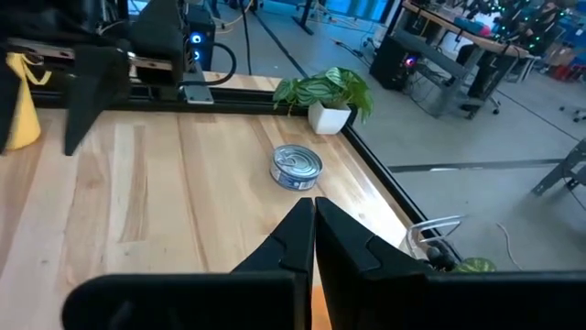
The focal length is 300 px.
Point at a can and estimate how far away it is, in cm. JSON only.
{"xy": [296, 166], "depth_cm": 49.0}
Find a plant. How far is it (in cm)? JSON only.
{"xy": [336, 87], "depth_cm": 56.8}
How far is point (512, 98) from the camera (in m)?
4.506
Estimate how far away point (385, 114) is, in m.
2.939
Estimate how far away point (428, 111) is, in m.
3.282
